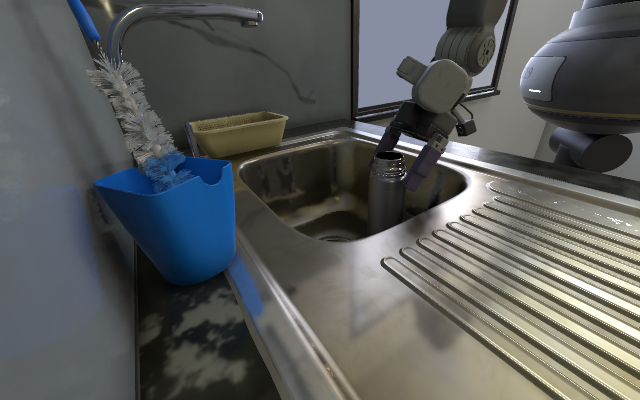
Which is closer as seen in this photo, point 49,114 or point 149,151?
point 49,114

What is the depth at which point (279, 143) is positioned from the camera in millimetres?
629

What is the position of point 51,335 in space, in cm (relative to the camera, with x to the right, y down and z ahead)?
(-10.5, 5.3, 10.1)

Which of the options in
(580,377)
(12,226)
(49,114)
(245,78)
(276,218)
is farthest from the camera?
(245,78)

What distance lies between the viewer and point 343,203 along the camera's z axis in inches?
28.76

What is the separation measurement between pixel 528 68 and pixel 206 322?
0.816 m

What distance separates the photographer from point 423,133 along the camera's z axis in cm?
41.1

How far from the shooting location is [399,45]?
2.969 feet

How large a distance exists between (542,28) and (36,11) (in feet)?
6.479

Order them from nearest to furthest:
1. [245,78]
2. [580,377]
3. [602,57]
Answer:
[580,377] < [602,57] < [245,78]

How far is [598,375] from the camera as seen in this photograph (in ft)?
0.523

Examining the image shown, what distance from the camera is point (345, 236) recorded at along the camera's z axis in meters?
0.623

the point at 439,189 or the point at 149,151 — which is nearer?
the point at 149,151

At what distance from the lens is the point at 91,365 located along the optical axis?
12.2 cm

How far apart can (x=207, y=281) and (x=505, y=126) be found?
1.861m

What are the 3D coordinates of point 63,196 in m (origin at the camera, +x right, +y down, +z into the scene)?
(-0.155, -0.002, 0.156)

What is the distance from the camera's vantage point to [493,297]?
213 mm

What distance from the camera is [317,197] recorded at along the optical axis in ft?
2.341

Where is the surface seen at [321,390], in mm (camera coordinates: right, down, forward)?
(1, 114, 155)

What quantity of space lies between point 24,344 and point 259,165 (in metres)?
0.523

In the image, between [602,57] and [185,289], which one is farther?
[602,57]

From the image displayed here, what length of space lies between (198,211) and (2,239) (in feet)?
0.382

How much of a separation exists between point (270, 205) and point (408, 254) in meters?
0.432
